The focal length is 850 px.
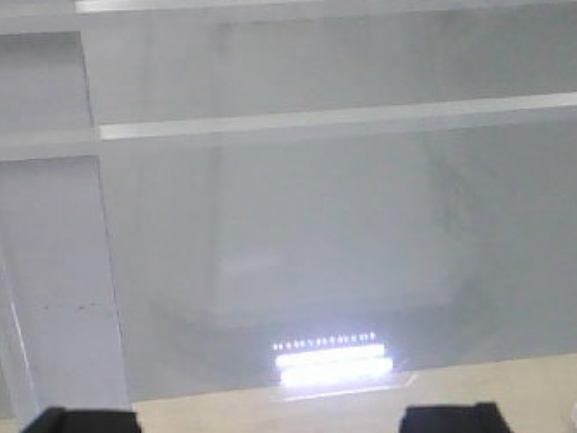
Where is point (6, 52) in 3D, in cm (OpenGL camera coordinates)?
(-13.7, 7.9, -41.4)

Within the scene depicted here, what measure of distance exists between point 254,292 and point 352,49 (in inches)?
7.47

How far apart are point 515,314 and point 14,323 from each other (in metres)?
0.34

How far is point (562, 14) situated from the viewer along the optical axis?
0.46 metres

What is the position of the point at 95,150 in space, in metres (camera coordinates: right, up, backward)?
(-0.105, 0.036, -0.461)

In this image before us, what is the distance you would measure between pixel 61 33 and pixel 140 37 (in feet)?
0.13

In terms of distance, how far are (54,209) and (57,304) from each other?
0.232 feet

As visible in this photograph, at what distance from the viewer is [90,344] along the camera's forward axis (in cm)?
53.5

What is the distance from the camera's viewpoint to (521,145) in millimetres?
509

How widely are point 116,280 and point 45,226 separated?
7.4 centimetres

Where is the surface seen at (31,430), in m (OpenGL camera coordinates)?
(-0.033, -0.028, -0.110)

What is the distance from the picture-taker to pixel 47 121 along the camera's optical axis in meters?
0.44

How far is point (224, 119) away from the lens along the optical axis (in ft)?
1.55

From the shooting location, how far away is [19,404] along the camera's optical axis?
1.843ft

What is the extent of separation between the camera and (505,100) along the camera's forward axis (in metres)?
0.49

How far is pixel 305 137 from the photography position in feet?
1.59

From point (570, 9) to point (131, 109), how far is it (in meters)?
0.24

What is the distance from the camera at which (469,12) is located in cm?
44.7
